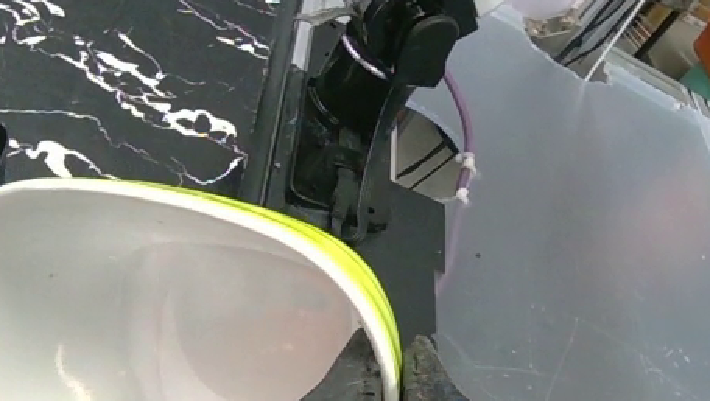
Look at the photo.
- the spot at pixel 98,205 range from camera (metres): 0.13
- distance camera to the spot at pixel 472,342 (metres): 0.42
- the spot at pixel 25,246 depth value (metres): 0.14
